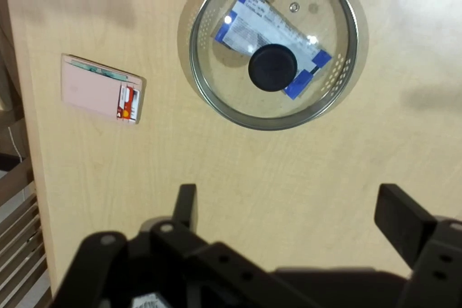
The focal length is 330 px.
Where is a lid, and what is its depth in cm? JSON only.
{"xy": [273, 67], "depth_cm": 36.8}
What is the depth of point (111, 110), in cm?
49.2
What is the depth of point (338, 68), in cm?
44.2
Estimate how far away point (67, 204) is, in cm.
62.7
